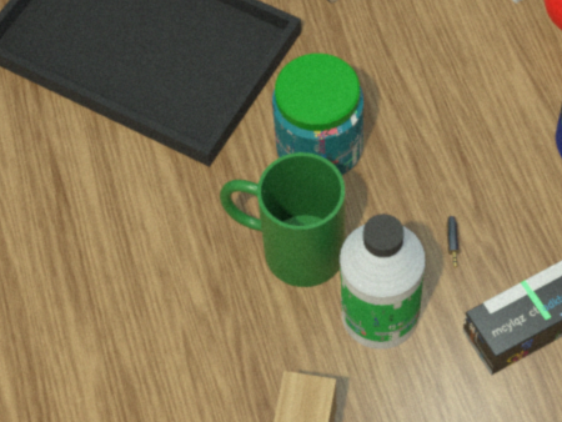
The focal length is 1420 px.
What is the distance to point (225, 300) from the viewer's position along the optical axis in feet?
3.86

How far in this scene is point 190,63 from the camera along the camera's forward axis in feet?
4.22

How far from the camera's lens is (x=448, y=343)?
1.15 metres

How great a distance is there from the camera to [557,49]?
1.28m

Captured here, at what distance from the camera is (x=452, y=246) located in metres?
1.18

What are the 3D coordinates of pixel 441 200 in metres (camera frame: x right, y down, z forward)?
(0.137, -0.009, 1.211)

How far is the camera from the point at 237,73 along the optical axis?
127.9cm

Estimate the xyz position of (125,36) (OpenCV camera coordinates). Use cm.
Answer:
(-14.3, -16.0, 130.3)

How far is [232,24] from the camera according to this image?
1.30m

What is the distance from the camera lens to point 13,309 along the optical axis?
3.875ft

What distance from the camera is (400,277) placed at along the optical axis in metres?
1.06

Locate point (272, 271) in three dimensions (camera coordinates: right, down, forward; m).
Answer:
(-0.007, 0.050, 1.181)
